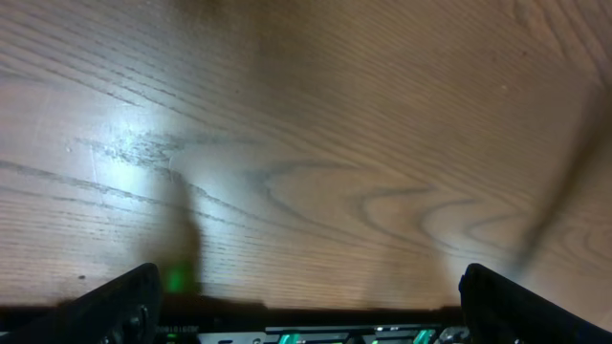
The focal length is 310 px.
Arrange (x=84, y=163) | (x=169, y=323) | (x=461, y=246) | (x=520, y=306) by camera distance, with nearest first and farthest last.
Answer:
(x=520, y=306) → (x=84, y=163) → (x=169, y=323) → (x=461, y=246)

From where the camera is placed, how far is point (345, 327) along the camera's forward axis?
41.1cm

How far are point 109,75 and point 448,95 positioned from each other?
0.941ft

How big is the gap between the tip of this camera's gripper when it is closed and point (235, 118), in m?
0.176

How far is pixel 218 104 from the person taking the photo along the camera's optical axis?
0.234m

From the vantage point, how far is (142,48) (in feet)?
0.658

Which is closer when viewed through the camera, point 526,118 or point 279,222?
point 279,222

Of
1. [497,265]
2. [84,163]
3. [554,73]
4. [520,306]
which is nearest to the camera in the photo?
[520,306]

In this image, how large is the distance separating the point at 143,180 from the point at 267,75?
126mm

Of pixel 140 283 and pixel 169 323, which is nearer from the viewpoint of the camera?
pixel 140 283

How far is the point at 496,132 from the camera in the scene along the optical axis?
0.352 meters

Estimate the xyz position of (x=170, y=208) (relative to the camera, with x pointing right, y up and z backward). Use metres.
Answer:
(-0.116, -0.030, -0.261)

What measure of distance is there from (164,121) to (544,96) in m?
0.398

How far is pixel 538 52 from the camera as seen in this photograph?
0.316 metres

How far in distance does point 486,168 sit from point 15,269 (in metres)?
0.473

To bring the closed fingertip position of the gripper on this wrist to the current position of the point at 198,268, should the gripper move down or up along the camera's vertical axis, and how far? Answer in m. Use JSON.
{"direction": "down", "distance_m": 0.059}

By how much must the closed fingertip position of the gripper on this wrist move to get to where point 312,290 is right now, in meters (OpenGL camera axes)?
(0.006, -0.109, -0.280)

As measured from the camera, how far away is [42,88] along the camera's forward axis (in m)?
0.193

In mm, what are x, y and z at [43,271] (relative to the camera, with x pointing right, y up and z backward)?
(-215, -81, -250)

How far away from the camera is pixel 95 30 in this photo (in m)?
0.188

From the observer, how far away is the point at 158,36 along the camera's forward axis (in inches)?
7.90

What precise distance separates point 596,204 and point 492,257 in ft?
0.691

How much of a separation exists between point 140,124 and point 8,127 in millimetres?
75

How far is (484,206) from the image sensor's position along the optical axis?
41.0 centimetres

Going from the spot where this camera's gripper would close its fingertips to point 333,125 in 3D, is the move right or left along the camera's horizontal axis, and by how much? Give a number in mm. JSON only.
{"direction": "right", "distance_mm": 23}

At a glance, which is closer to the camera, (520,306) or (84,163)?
(520,306)

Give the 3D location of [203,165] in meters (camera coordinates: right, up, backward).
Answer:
(-0.086, 0.006, -0.253)
